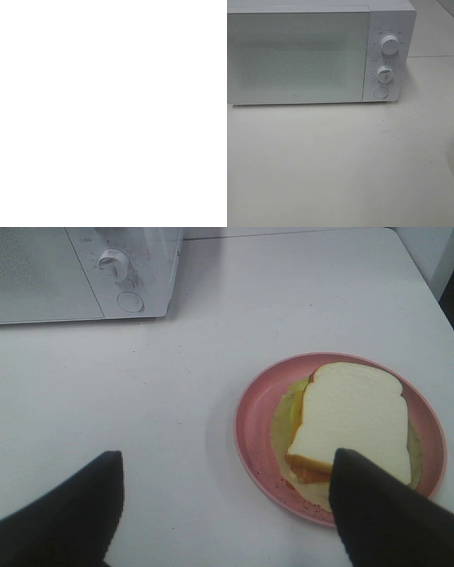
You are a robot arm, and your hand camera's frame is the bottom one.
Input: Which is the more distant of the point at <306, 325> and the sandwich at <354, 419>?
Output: The point at <306, 325> is the more distant one.
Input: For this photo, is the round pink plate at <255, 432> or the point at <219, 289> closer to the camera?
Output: The round pink plate at <255, 432> is closer.
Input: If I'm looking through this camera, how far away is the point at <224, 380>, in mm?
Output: The camera is 460 millimeters from the point at <224, 380>.
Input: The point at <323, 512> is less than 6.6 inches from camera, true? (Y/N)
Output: N
